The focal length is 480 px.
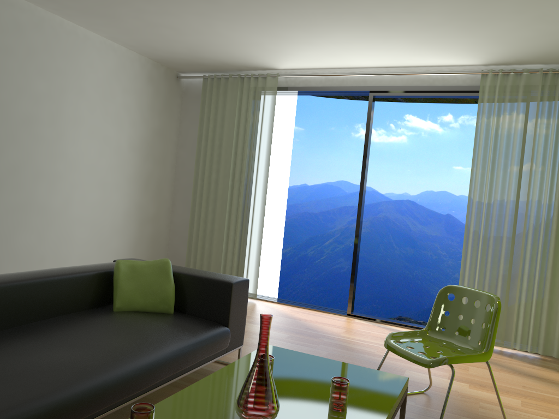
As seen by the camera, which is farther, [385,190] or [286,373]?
[385,190]

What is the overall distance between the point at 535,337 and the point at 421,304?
663 centimetres

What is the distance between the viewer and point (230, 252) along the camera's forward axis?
566 centimetres

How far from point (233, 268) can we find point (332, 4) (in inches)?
124

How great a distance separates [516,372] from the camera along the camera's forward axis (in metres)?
3.85

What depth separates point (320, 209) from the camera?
11.4 m

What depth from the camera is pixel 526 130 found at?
443cm

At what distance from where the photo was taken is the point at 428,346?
2.85m

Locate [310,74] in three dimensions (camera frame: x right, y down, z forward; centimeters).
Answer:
(34, -148, 529)

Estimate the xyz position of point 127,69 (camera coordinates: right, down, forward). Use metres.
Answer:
(-1.64, -1.51, 5.22)

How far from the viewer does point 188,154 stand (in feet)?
20.0

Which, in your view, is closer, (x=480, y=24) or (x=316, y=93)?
(x=480, y=24)

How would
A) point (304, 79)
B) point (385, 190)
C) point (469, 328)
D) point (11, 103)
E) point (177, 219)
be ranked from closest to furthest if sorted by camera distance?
point (469, 328) < point (11, 103) < point (304, 79) < point (177, 219) < point (385, 190)

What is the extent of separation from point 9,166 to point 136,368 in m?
2.65

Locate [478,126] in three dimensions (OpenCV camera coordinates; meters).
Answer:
(1.90, -0.80, 4.62)

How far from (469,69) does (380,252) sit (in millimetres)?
6900

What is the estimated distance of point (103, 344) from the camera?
7.97 ft

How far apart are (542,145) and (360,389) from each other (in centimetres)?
324

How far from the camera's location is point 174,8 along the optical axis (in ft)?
12.8

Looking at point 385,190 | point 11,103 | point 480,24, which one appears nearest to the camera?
point 480,24

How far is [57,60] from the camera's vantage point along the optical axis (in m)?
4.40

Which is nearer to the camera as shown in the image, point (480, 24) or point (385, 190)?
point (480, 24)

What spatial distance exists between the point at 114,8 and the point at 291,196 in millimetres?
7590
